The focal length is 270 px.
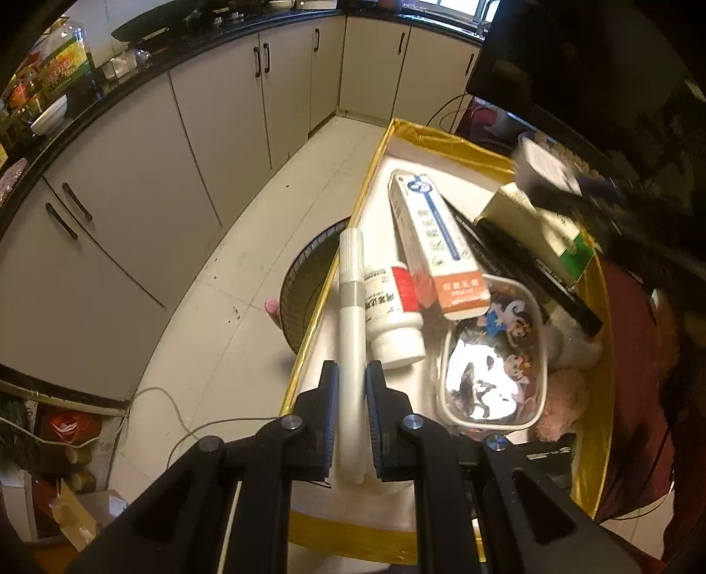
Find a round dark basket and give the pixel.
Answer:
(305, 287)

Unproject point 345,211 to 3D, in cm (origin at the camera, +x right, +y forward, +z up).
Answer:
(-3.2, 114.6, 38.0)

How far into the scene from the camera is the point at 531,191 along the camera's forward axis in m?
0.13

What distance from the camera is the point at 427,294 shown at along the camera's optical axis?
5.79 inches

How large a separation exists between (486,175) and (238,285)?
914 mm

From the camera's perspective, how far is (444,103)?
118.0 centimetres

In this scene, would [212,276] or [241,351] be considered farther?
[212,276]

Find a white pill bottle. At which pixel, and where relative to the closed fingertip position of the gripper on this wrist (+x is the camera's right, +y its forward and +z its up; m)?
[393, 318], offset (0.021, 0.009, 0.024)

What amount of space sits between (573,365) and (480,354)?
9.1cm

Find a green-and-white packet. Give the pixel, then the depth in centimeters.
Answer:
(543, 230), 17.2 centimeters

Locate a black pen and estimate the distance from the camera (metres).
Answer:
[530,270], 0.177 metres

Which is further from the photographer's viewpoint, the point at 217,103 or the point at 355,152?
the point at 355,152

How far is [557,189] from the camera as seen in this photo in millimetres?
117

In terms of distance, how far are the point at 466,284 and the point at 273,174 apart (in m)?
1.26

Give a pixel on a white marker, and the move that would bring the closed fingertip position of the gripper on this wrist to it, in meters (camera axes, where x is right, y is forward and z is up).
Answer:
(351, 318), offset (0.000, -0.005, 0.025)

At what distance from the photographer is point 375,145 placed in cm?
137.0

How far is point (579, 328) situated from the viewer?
0.15m

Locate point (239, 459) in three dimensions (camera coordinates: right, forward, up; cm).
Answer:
(-3.2, 6.2, -4.5)

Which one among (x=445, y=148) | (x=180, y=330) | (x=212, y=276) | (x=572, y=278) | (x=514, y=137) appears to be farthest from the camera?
(x=212, y=276)

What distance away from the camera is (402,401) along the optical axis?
0.09m

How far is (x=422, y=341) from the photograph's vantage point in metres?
0.14

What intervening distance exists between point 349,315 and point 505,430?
4.10 inches

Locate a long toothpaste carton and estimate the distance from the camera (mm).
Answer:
(433, 239), 158 mm
